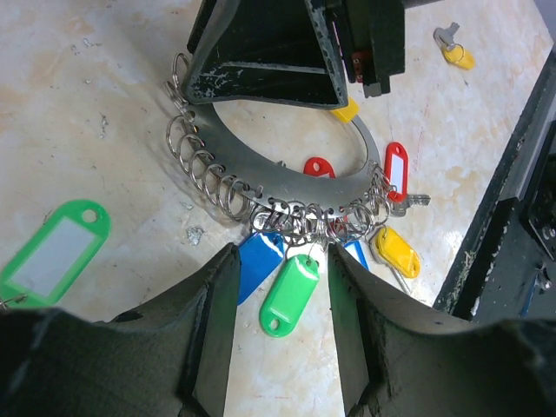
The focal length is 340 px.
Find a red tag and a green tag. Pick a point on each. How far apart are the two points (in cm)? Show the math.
Red tag: at (396, 164), depth ≈ 25.5 cm
Green tag: at (296, 281), depth ≈ 18.9 cm
Gap in the image plane ≈ 10.7 cm
Depth gap = 25.5 − 18.9 = 6.6 cm
Straight-line distance = √(gap in the image plane² + depth gap²) = √(10.7² + 6.6²) = 12.6 cm
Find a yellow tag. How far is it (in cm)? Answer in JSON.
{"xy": [393, 248], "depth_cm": 23.0}
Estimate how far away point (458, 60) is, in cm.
32.7
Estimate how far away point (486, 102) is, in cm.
35.3
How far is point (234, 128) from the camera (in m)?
0.189
